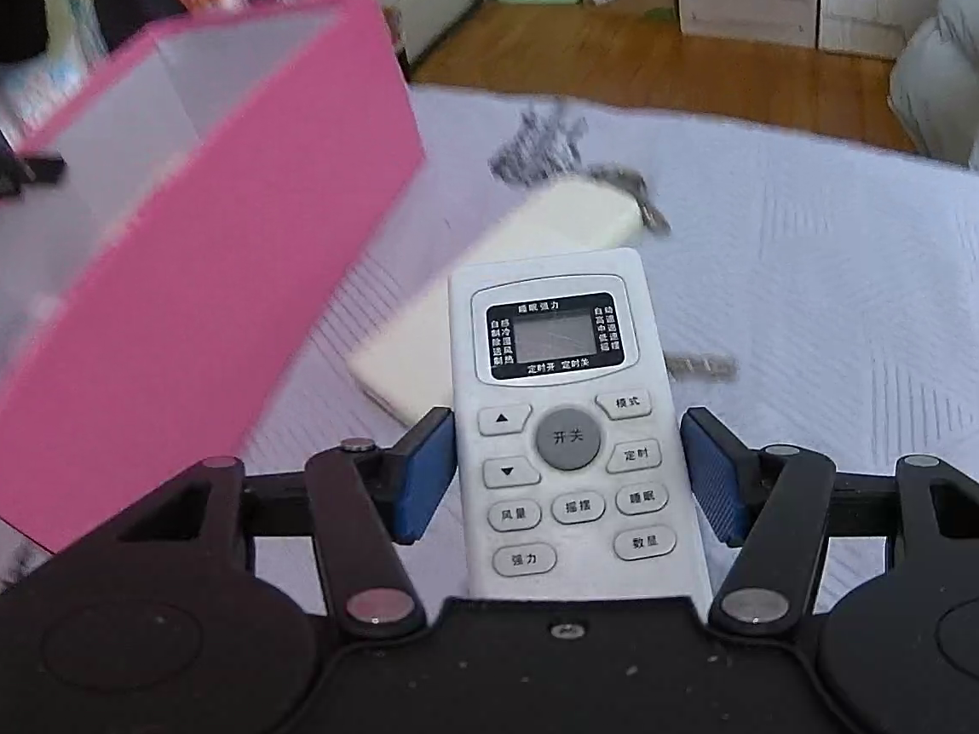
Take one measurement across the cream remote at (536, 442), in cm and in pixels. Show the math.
True size ≈ 4.4 cm
Opposite edges: (458, 450), (677, 430)
Size in pixels = sqrt((677 - 458)^2 + (450 - 430)^2) = 220 px
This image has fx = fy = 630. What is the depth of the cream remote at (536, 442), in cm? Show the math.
Distance = focal length * true size / size in pixels = 630 * 4.4 / 220 = 12.6 cm
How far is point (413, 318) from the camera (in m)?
0.25
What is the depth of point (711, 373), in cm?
23.6
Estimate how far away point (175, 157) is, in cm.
39.2
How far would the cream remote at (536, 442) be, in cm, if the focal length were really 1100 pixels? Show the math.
Distance = focal length * true size / size in pixels = 1100 * 4.4 / 220 = 22.0 cm
